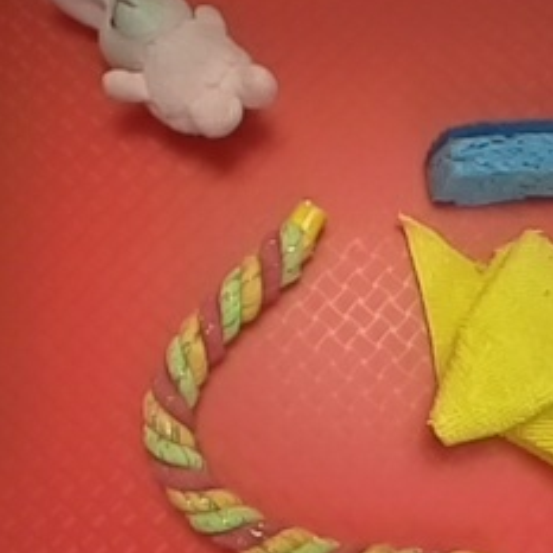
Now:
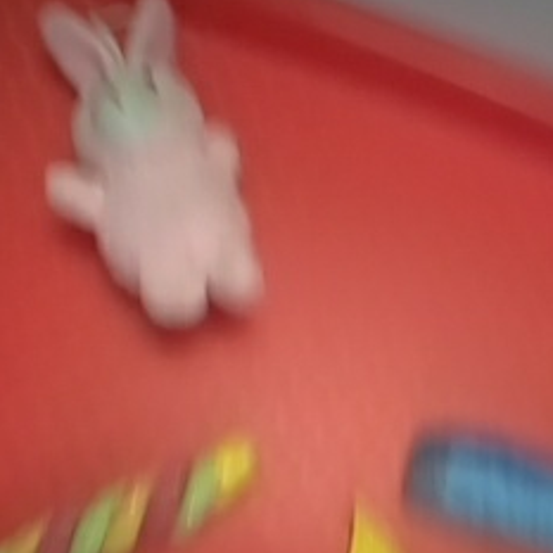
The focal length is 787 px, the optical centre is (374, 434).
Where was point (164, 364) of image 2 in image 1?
[229, 177]
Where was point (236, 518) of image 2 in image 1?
[322, 257]
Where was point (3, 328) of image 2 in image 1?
[111, 201]
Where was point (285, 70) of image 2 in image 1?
out of view
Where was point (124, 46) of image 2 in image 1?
out of view
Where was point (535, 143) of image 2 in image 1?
out of view
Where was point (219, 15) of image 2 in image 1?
out of view
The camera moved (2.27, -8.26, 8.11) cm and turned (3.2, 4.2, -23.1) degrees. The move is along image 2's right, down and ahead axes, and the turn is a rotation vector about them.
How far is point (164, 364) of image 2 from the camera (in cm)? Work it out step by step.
Match in image 1: (229, 177)
Lens distortion: small
Without the rotation = (229, 177) rotated by (-3.2, -4.2, 23.1) degrees = (277, 174)
Shift in y = 174 − 364 = -190 px
Pixels from centre = 174 − 434 = -260 px
Depth = (focal length × move down − pixels from centre × move ahead) ÷ shift = (787 × (-8.26) − (-260) × 8.11) ÷ (-190) = (-6500.62 − (-2108.6)) ÷ (-190) = -4392.02 ÷ (-190) = 23.1 cm
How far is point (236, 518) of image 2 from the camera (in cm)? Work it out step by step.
Match in image 1: (322, 257)
Lens distortion: small
Without the rotation = (322, 257) rotated by (-3.2, -4.2, 23.1) degrees = (331, 283)
Shift in y = 283 − 518 = -235 px
Pixels from centre = 283 − 434 = -151 px
Depth = (focal length × move down − pixels from centre × move ahead) ÷ shift = (787 × (-8.26) − (-151) × 8.11) ÷ (-235) = (-6500.62 − (-1224.61)) ÷ (-235) = -5276.01 ÷ (-235) = 22.5 cm
